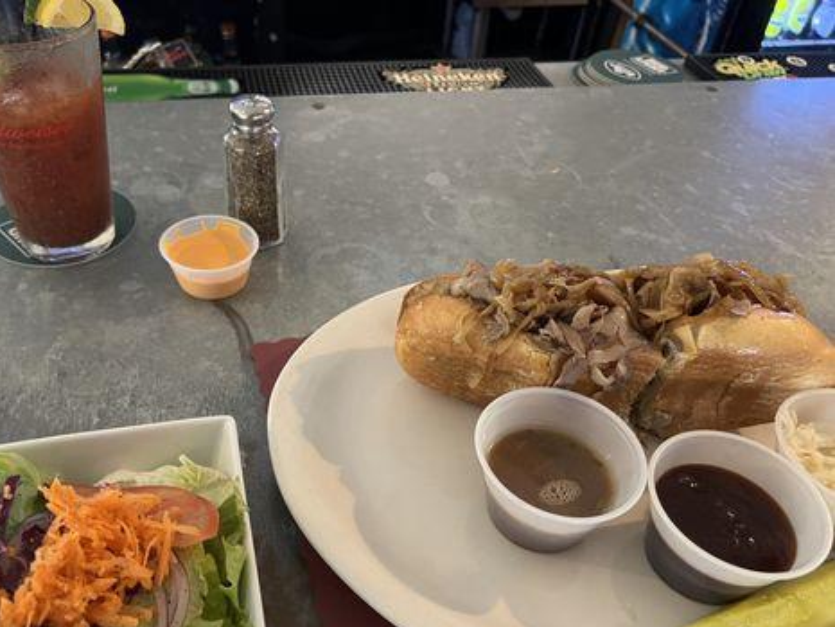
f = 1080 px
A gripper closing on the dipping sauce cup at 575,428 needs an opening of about 71 millimeters.
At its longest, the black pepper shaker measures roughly 91 millimeters.
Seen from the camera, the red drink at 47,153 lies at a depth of 582 millimeters.
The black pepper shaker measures 32 millimeters across.
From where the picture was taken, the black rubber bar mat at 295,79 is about 908 millimeters away.
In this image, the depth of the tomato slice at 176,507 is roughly 429 millimeters.
